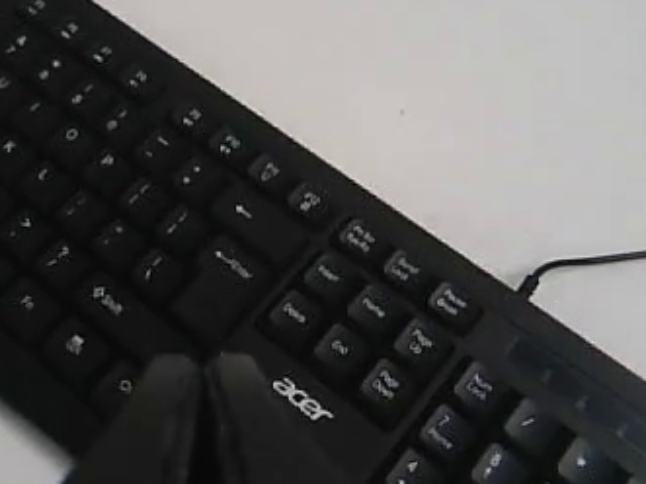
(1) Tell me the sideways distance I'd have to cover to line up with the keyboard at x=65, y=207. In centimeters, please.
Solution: 4.4 cm left
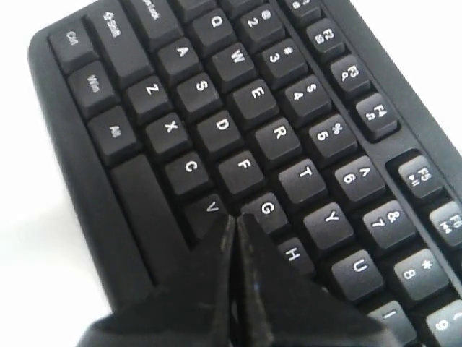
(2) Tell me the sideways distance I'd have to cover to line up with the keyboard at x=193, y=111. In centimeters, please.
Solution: 1.6 cm left
